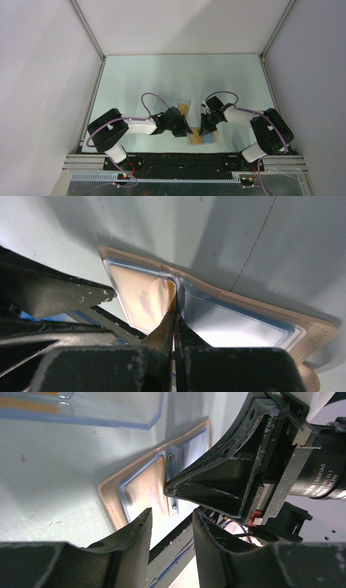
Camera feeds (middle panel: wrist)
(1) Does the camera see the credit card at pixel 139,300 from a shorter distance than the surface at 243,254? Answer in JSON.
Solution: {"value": false}
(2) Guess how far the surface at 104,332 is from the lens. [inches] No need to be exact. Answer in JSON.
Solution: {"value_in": 5}
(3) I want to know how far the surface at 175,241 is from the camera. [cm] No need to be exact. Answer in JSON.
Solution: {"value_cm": 10}
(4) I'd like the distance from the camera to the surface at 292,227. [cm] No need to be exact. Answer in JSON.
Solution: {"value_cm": 7}
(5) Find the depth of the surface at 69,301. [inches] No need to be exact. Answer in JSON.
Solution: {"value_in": 6}
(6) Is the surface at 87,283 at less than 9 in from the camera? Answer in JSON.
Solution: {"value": true}
